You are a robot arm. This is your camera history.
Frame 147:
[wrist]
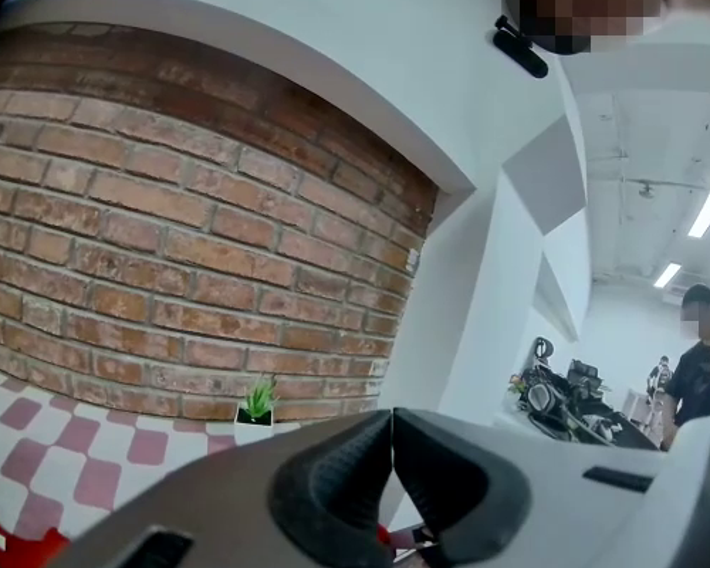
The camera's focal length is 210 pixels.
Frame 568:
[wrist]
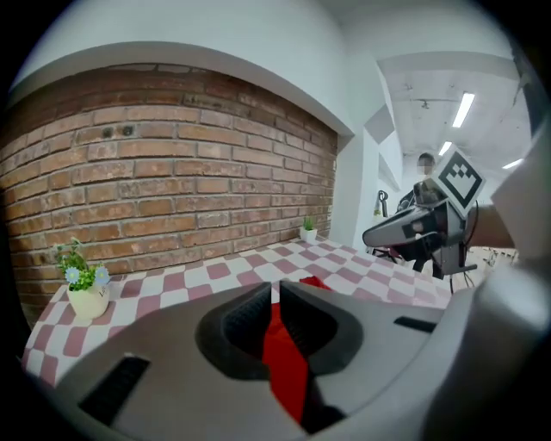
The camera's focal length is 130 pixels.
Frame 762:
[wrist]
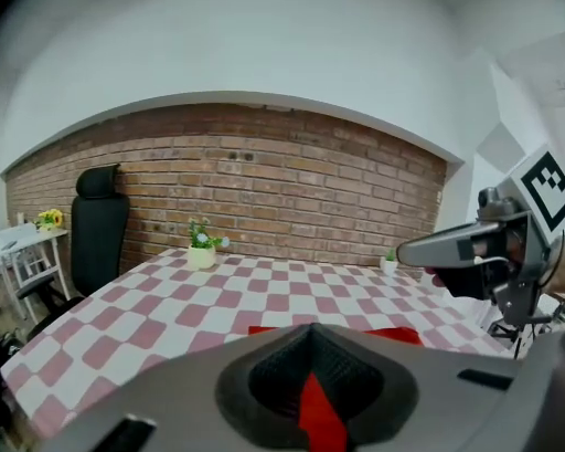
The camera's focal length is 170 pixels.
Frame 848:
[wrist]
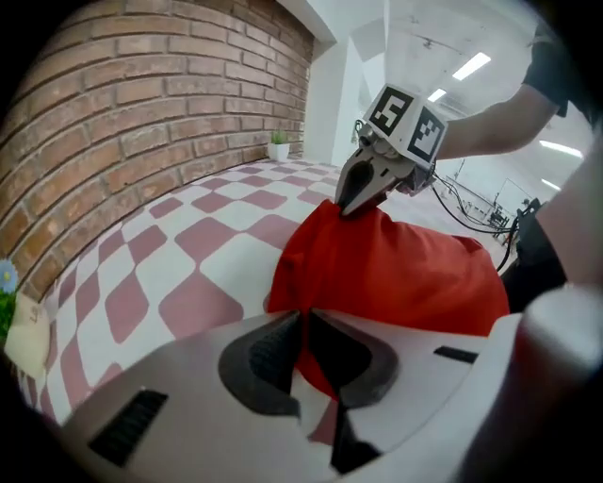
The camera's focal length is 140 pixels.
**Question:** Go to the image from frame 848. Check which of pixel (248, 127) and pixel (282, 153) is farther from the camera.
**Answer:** pixel (282, 153)

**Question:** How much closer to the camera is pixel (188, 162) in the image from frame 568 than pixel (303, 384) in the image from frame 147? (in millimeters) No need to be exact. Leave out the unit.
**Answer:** 104

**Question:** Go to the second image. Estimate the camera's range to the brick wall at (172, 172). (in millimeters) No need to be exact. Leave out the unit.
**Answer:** 319

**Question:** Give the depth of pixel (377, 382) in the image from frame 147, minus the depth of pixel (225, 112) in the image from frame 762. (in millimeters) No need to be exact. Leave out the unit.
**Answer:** -128

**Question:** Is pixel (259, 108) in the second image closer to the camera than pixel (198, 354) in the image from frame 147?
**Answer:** No

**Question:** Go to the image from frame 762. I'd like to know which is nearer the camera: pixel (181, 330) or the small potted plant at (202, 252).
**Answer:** pixel (181, 330)

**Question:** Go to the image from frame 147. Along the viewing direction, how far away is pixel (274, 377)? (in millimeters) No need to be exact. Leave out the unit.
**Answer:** 416

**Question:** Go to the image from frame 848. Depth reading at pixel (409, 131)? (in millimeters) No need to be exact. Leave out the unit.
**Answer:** 101

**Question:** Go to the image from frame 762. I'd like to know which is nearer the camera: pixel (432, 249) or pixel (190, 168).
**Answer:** pixel (432, 249)

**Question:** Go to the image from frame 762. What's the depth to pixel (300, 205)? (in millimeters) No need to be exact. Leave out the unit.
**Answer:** 741

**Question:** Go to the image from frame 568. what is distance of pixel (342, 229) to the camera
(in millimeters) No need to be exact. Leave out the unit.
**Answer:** 849

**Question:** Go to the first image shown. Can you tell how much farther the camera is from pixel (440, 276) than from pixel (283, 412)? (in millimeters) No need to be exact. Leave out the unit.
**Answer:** 73

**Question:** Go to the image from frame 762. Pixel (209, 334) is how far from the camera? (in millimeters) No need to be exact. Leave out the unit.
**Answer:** 299

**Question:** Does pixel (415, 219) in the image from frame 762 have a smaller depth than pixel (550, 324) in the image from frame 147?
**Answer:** Yes

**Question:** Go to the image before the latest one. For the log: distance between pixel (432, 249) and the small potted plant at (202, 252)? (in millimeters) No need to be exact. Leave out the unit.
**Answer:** 640

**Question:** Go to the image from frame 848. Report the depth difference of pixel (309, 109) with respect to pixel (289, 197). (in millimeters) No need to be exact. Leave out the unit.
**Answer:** 345

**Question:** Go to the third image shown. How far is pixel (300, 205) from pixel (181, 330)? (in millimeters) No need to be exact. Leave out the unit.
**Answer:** 621

